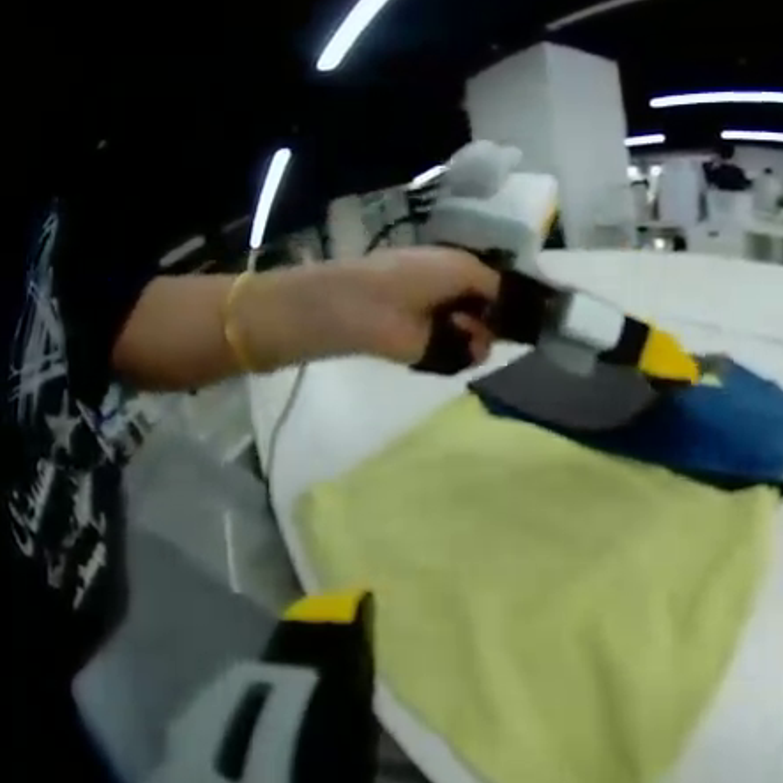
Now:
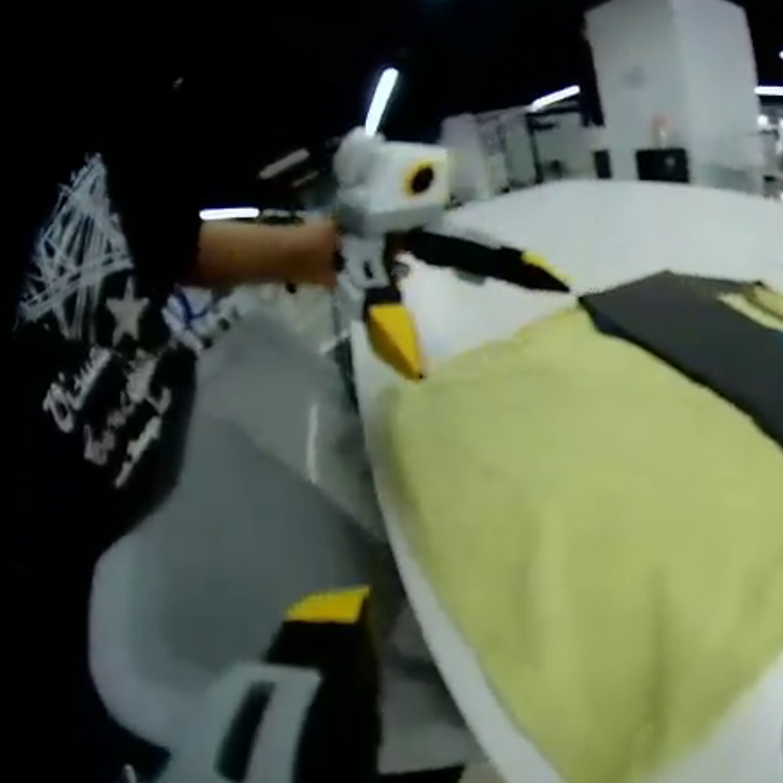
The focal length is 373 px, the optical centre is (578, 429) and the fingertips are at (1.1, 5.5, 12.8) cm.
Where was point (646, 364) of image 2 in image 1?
[540, 438]
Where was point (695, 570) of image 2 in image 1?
[622, 617]
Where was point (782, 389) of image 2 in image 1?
[673, 434]
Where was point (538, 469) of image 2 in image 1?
[455, 554]
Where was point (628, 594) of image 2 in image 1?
[565, 651]
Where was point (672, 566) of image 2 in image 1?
[600, 618]
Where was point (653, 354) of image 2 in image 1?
[545, 427]
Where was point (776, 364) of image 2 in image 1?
[664, 413]
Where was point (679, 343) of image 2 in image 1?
[569, 413]
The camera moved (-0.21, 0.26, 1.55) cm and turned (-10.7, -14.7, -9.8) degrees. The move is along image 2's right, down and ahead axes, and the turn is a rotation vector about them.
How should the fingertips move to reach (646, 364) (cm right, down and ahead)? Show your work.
Match in image 1: (540, 438)
Lens distortion: small
With the camera's turn undone = (540, 438) rotated by (10.7, 14.7, 9.8) degrees = (641, 369)
Shift in x = 641 − 646 = -5 px, too small to triangulate
Estimated depth ≈ 30.5 cm
Right of the camera = (x − centre x) × depth ÷ focal length = (646 − 578) × 30.5 ÷ 373 = 5.6 cm
Down from the camera = (y − centre y) × depth ÷ focal length = (364 − 429) × 30.5 ÷ 373 = -5.3 cm
From the fingertips = (right, down, depth) − fingertips = (5.6, -5.3, 30.5) − (1.1, 5.5, 12.8) = (4.5, -10.8, 17.7) cm
Between the fingers? no
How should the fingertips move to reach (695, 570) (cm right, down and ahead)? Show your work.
Match in image 1: (622, 617)
Lens distortion: too large to triangulate
Estimated depth ≈ 17.3 cm
Right of the camera ≈ 5.9 cm
Down from the camera ≈ 7.1 cm
From the fingertips = (right, down, depth) − fingertips = (5.9, 7.1, 17.3) − (1.1, 5.5, 12.8) = (4.8, 1.6, 4.5) cm
Between the fingers? no
